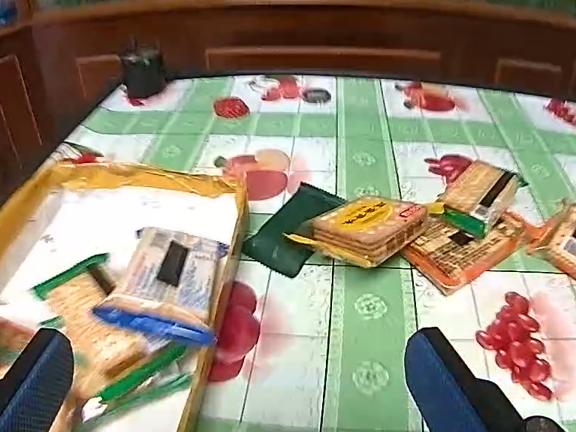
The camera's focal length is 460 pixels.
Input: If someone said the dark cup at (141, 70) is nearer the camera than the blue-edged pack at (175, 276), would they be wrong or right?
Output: Wrong.
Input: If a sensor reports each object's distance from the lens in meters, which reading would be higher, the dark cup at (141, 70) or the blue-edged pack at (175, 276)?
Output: The dark cup.
